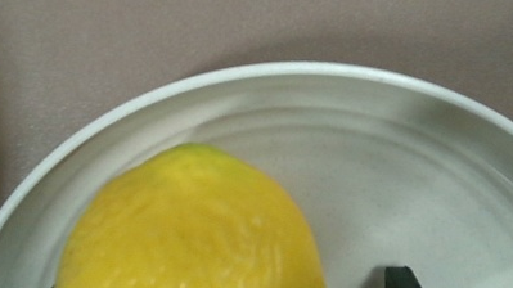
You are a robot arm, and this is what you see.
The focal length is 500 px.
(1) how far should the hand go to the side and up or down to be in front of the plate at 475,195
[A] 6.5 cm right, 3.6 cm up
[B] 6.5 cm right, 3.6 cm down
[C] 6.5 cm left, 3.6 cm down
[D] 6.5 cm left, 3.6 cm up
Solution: [A]
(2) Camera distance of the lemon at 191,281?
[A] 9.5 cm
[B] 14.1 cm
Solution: [A]
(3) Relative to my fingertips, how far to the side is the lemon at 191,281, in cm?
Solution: 0.6 cm left.
